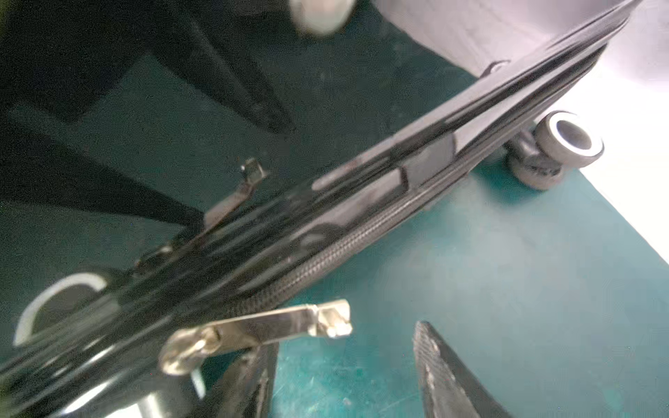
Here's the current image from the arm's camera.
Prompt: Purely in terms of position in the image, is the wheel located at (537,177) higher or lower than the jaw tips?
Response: higher

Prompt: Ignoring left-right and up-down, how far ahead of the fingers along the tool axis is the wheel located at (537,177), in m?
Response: 0.173 meters

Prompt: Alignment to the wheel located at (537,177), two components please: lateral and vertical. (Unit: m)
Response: 0.212 meters to the right, 0.004 meters up

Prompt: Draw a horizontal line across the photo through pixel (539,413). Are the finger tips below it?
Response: no

